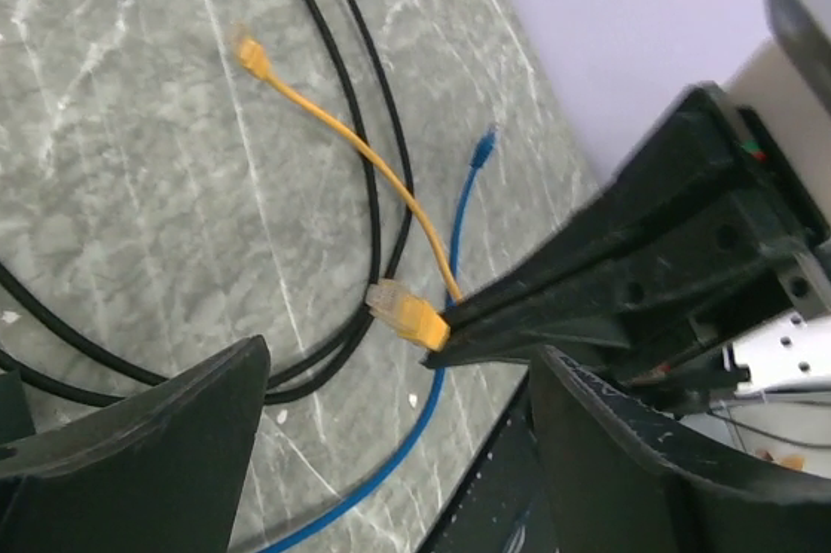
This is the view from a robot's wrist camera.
The yellow plug at (402, 311) — how wide is it in reality? In meters, please. Tell me briefly.
About 0.012 m.
Please report the distance between the lens and the yellow plug at (402, 311). In meters, please. Tell me briefly.
Depth: 0.184 m.
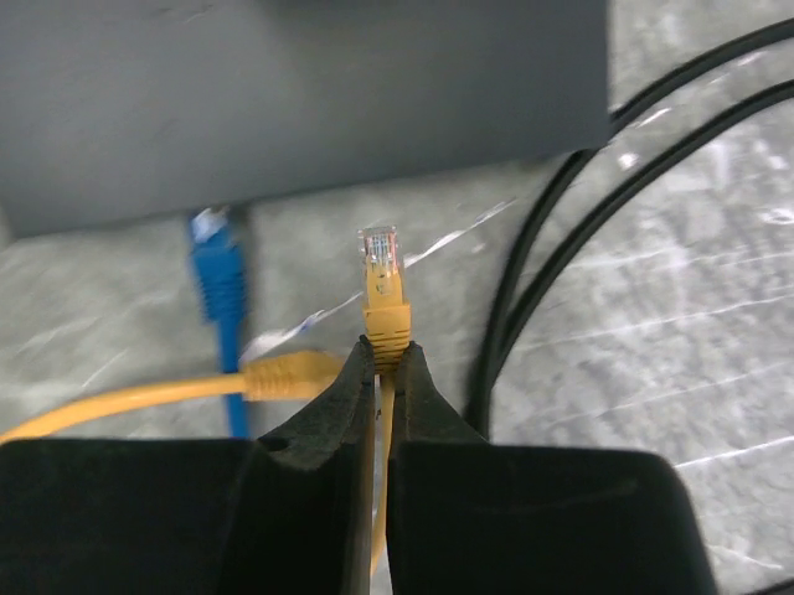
Please report the distance between the lens and the yellow plug at (387, 309). In meters, please. Tell me briefly.
Depth: 0.134 m.
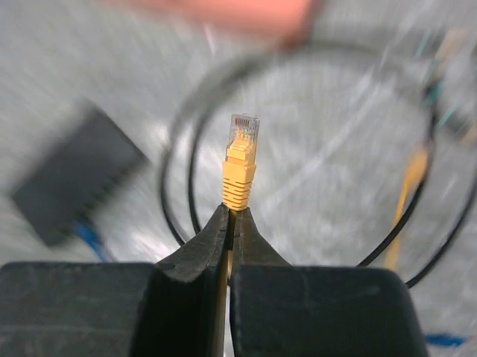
Please report the distance between the lens and the yellow plug at (239, 166). In meters, please. Tell me briefly.
Depth: 0.129 m.
